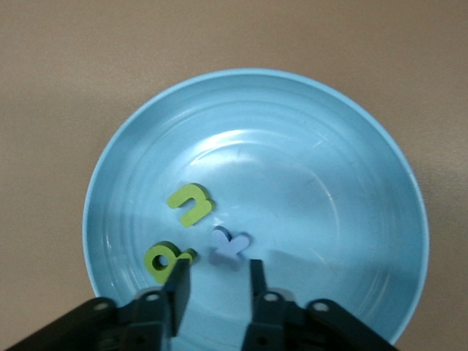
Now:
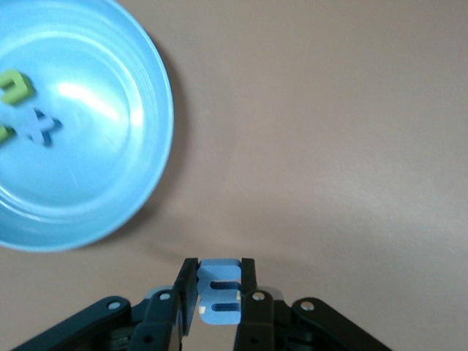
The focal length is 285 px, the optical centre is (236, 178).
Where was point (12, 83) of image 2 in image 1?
[190, 200]
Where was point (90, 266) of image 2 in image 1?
out of view
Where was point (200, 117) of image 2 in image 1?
[431, 213]
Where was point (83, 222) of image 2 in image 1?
out of view
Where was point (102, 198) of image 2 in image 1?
hidden
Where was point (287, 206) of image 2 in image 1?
out of view
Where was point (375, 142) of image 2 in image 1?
out of view
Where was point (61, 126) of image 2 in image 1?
[252, 243]
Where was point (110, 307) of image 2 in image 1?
on the gripper
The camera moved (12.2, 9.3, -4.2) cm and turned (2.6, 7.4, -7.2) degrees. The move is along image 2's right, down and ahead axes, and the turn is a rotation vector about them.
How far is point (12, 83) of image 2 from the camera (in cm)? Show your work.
Match in image 1: (190, 200)
Lens distortion: small
Without the rotation = (190, 200) rotated by (-2.6, -7.4, 7.2) degrees = (148, 205)
Disparity in x = 148 - 12 = 136 px
Pixels from centre = 148 - 236 = -88 px
Depth = (focal length · move right - pixels from centre · move ahead) / disparity = (285 · 12.2 - (-88) · (-4.2)) / 136 = (3477 - 369.6) / 136 = 3107.4 / 136 = 22.8 cm
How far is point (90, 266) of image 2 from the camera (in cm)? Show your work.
Match in image 1: out of view, so can't triangulate
Depth ≈ 23.4 cm
